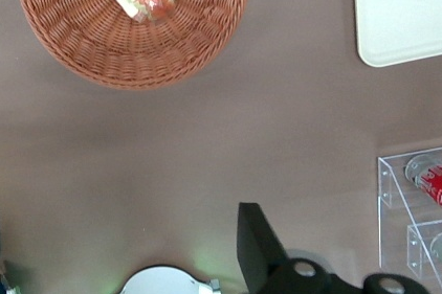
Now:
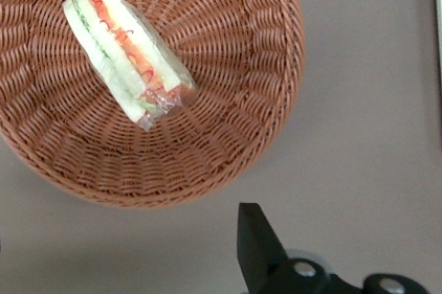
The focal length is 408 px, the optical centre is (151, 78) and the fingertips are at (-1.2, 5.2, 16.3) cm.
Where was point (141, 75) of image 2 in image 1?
out of view
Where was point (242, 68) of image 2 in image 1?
out of view
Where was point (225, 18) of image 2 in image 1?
out of view
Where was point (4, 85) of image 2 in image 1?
[38, 1]
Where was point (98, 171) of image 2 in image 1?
[106, 64]
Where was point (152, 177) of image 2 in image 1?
[144, 68]
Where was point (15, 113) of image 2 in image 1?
[46, 21]
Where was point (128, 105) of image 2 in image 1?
[127, 7]
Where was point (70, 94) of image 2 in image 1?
[84, 9]
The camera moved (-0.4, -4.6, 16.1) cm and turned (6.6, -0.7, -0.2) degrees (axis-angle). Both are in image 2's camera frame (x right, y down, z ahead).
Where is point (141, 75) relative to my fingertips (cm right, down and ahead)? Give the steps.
Match in image 1: out of view, so can't triangulate
Depth ≈ 29.5 cm
Right of the camera = (x − centre x) × depth ÷ focal length = (141 − 151) × 29.5 ÷ 408 = -0.7 cm
Down from the camera = (y − centre y) × depth ÷ focal length = (75 − 78) × 29.5 ÷ 408 = -0.2 cm
From the fingertips = (right, down, depth) − fingertips = (-0.7, -0.2, 29.5) − (-1.2, 5.2, 16.3) = (0.5, -5.4, 13.2) cm
Between the fingers? no
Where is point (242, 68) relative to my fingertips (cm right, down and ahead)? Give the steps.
Match in image 1: out of view, so can't triangulate
Depth ≈ 40.1 cm
Right of the camera = (x − centre x) × depth ÷ focal length = (242 − 151) × 40.1 ÷ 408 = 8.9 cm
Down from the camera = (y − centre y) × depth ÷ focal length = (68 − 78) × 40.1 ÷ 408 = -1.0 cm
From the fingertips = (right, down, depth) − fingertips = (8.9, -1.0, 40.1) − (-1.2, 5.2, 16.3) = (10.1, -6.2, 23.8) cm
Between the fingers? no
